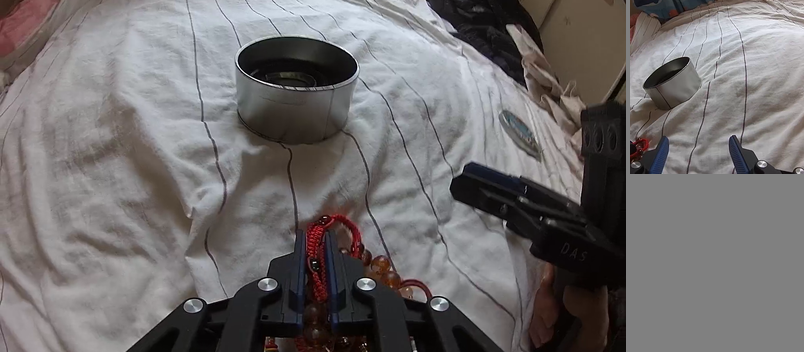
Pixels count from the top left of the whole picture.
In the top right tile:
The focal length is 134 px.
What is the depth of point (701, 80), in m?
0.23
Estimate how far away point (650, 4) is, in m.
0.71
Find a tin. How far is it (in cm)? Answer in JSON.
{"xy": [674, 91], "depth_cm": 20.0}
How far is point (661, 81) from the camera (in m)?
0.26
